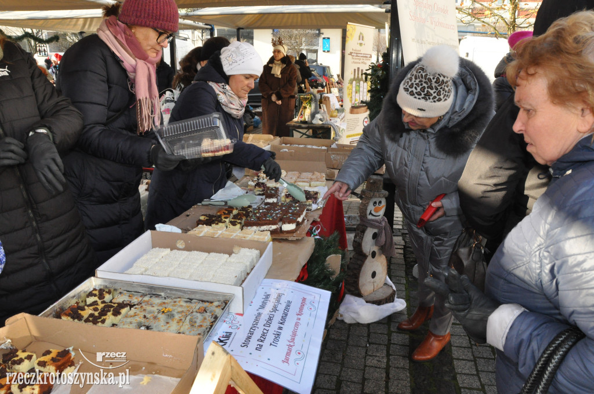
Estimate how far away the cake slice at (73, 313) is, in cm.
134.4
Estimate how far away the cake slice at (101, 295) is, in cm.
144.2
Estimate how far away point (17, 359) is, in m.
1.06
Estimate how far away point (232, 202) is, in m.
2.80
